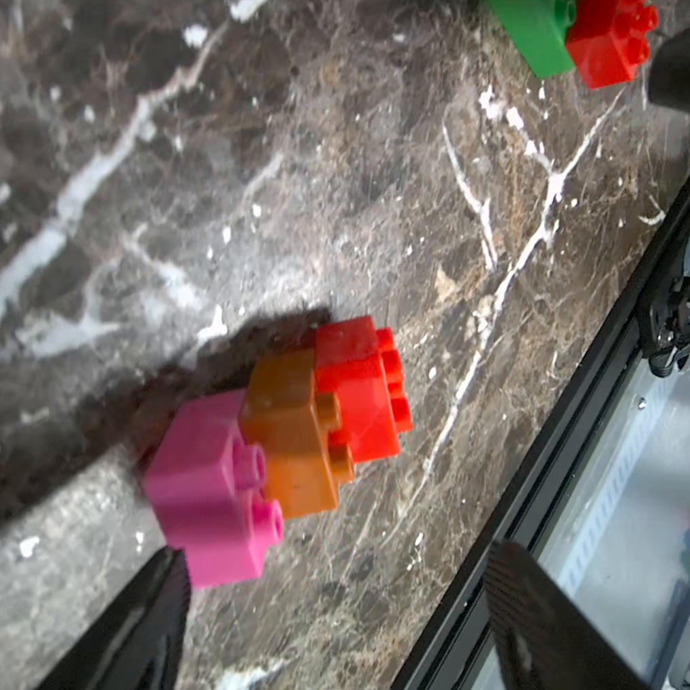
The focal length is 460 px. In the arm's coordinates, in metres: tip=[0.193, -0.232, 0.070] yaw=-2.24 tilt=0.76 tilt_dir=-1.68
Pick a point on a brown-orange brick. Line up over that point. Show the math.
Brown-orange brick: pixel (289, 432)
Going straight down, the gripper lands at: (274, 516)
Error right in the picture ≈ 0.006 m
Error up in the picture ≈ 0.018 m
Picture right, in the arm's axes = (cos(yaw), sin(yaw)) = (cos(-2.24), sin(-2.24)) = (-0.620, -0.784)
Picture up, in the arm's axes = (-sin(yaw), cos(yaw)) = (0.784, -0.620)
Move = error right × picture right + error up × picture up = 0.006 × (-0.620, -0.784) + 0.018 × (0.784, -0.620) = (0.010, -0.016) m
New position = tip + move = (0.193, -0.232) + (0.010, -0.016) = (0.203, -0.248) m
Length of the move = √(0.010² + (-0.016)²) = 0.019 m
Lined up already (within 0.02 m)? 0.019 < 0.02, so yes
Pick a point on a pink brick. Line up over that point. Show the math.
Pink brick: pixel (208, 494)
Going straight down, the gripper lands at: (274, 516)
Error right in the picture ≈ -0.017 m
Error up in the picture ≈ 0.010 m
Picture right, in the arm's axes = (cos(yaw), sin(yaw)) = (cos(-2.24), sin(-2.24)) = (-0.620, -0.784)
Picture up, in the arm's axes = (-sin(yaw), cos(yaw)) = (0.784, -0.620)
Move = error right × picture right + error up × picture up = -0.017 × (-0.620, -0.784) + 0.010 × (0.784, -0.620) = (0.018, 0.007) m
New position = tip + move = (0.193, -0.232) + (0.018, 0.007) = (0.211, -0.225) m
Length of the move = √(0.018² + 0.007²) = 0.019 m
Lined up already (within 0.02 m)? 0.019 < 0.02, so yes
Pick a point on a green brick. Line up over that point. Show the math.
Green brick: pixel (524, 13)
Going straight down, the gripper lands at: (274, 516)
Error right in the picture ≈ 0.139 m
Error up in the picture ≈ 0.157 m
Picture right, in the arm's axes = (cos(yaw), sin(yaw)) = (cos(-2.24), sin(-2.24)) = (-0.620, -0.784)
Picture up, in the arm's axes = (-sin(yaw), cos(yaw)) = (0.784, -0.620)
Move = error right × picture right + error up × picture up = 0.139 × (-0.620, -0.784) + 0.157 × (0.784, -0.620) = (0.037, -0.206) m
New position = tip + move = (0.193, -0.232) + (0.037, -0.206) = (0.230, -0.438) m
Length of the move = √(0.037² + (-0.206)²) = 0.209 m
Lined up already (within 0.02 m)? 0.209 ≥ 0.02, so no
